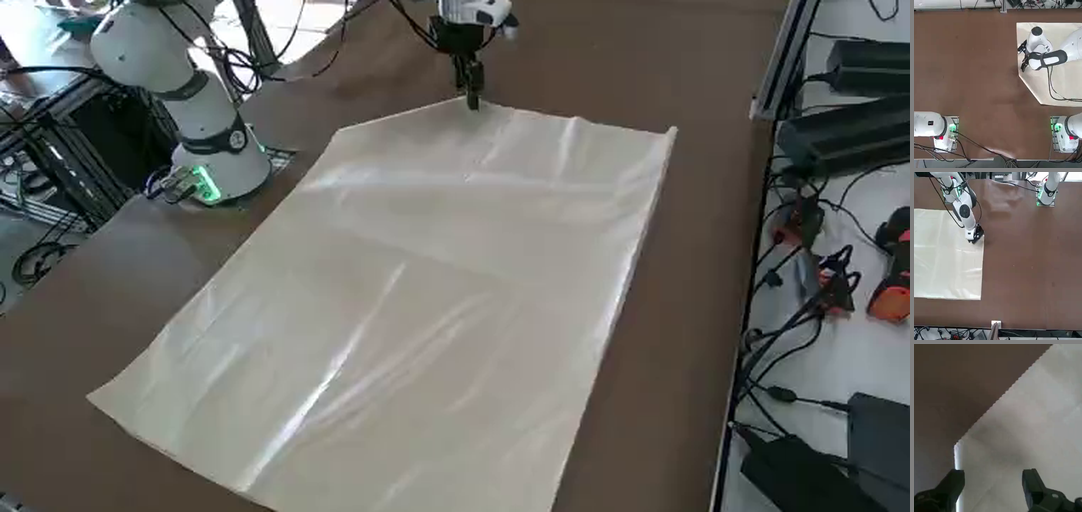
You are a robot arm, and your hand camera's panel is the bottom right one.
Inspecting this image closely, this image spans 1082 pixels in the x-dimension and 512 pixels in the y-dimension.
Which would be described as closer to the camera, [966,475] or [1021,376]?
[1021,376]

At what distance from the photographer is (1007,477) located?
0.21m

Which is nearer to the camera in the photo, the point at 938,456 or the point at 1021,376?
the point at 1021,376

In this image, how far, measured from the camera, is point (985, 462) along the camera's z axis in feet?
0.70

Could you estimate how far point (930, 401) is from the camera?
204 mm

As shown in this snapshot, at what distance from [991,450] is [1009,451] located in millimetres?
28

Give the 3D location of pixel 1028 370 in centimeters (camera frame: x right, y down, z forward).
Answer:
(4.2, -7.9, 18.4)

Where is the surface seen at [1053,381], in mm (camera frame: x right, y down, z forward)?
(77, -64, 184)

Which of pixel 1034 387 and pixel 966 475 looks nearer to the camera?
pixel 1034 387

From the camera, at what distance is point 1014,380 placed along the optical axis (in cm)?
18.8

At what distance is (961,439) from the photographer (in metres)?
0.21

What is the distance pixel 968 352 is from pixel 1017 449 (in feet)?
0.51

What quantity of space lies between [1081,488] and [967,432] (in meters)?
0.20

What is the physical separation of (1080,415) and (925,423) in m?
0.23

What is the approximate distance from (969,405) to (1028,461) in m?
0.12

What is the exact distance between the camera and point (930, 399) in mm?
204

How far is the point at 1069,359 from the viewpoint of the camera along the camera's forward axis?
0.18m

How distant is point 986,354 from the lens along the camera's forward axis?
186mm

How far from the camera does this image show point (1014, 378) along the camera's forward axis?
188 millimetres

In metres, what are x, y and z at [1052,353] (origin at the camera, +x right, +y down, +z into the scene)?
(0.073, -0.099, 0.178)
